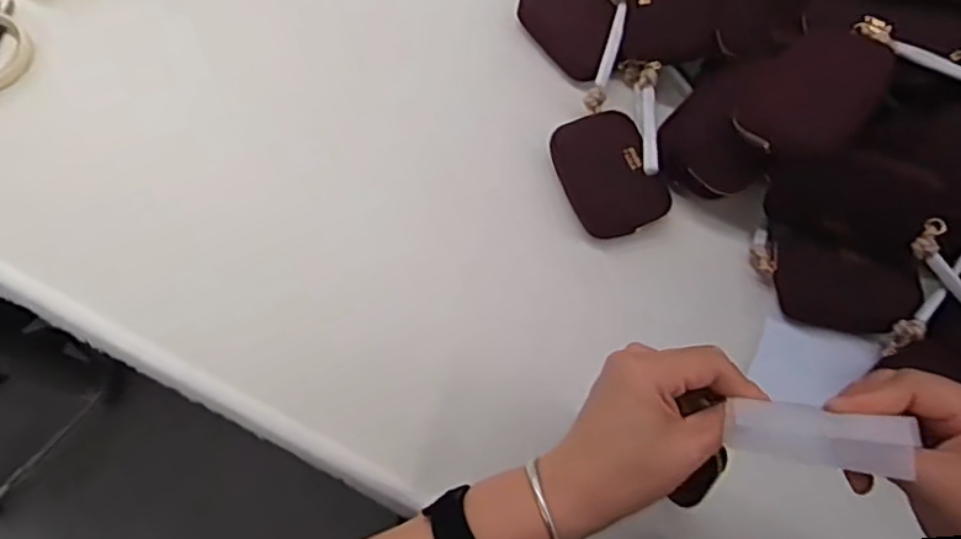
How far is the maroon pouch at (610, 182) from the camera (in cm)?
62.2
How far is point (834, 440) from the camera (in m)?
0.35
